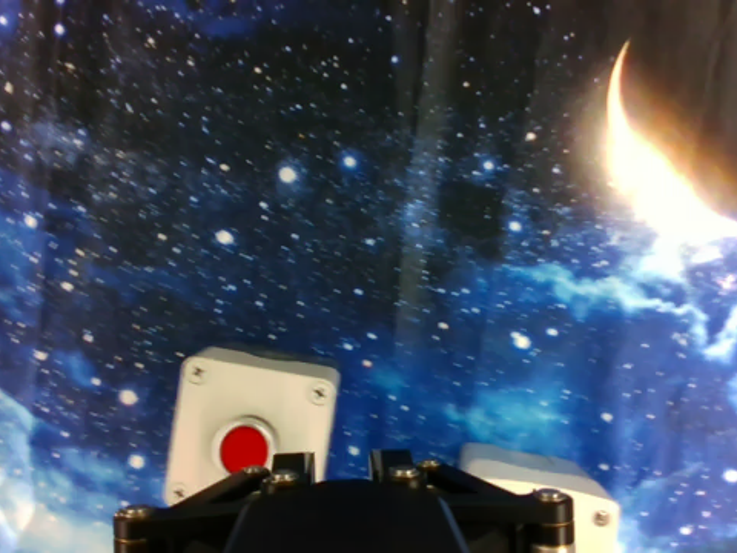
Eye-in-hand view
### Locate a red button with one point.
<244, 449>

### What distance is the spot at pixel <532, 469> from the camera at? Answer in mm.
372mm.

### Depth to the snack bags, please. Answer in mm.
I can't see the snack bags here.

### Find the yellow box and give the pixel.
I can't answer that: there isn't a yellow box in the photo.

